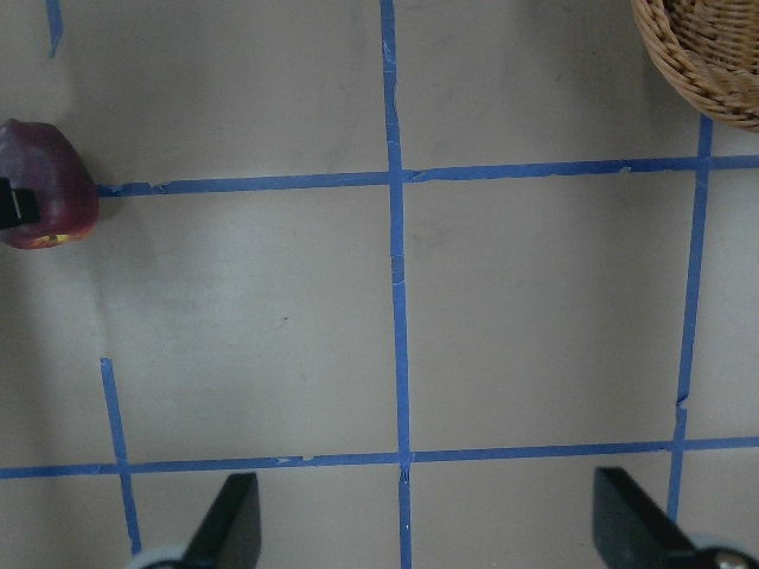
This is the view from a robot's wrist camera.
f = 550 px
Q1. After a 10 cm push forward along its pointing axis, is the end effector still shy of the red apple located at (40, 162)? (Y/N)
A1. Y

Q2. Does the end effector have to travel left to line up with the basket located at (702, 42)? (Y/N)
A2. N

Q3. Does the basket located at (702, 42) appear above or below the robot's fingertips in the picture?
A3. In the picture, the basket located at (702, 42) is above the robot's fingertips.

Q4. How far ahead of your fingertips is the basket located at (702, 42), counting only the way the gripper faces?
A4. Approx. 24.5 cm.

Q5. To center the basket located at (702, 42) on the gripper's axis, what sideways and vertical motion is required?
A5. The gripper should go 21.5 cm right and 20.9 cm up.

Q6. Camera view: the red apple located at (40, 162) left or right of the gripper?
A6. Left, I think.

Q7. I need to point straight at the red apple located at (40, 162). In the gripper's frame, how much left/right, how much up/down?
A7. Go 24.5 cm left and 12.1 cm up.

